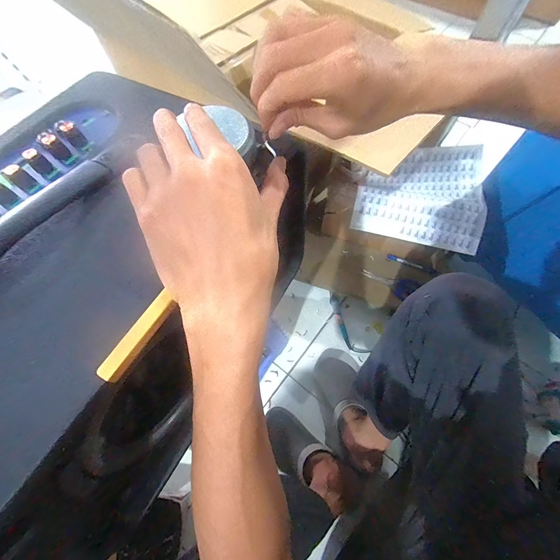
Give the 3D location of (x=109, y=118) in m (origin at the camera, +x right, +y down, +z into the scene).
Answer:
(-0.171, -0.161, 0.280)

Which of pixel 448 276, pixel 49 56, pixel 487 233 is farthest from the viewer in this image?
pixel 49 56

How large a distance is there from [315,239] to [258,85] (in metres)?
0.555

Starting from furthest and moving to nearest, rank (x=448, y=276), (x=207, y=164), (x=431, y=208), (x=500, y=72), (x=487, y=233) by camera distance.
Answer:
(x=487, y=233) > (x=431, y=208) > (x=448, y=276) > (x=500, y=72) > (x=207, y=164)

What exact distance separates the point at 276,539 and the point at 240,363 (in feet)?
0.468

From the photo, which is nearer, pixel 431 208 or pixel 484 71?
pixel 484 71

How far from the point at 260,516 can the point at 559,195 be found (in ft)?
2.179

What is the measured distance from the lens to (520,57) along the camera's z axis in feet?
0.660

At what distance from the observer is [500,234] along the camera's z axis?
2.060 ft

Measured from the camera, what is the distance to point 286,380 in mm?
711

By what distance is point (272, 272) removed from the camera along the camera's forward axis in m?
0.177

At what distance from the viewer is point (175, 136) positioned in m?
0.184

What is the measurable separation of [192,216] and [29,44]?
153.9 centimetres

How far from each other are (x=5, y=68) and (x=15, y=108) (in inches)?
5.46

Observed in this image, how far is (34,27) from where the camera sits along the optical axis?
3.414 feet

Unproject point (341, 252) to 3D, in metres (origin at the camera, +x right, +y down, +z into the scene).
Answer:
(0.164, -0.073, 0.746)

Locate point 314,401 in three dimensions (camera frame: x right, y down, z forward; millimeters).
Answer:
(85, 299, 690)

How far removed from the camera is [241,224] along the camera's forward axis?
163 millimetres

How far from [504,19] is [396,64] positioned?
0.578 metres

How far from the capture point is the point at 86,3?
56.3 centimetres

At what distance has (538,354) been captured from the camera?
29.32 inches

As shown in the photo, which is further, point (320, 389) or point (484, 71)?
point (320, 389)
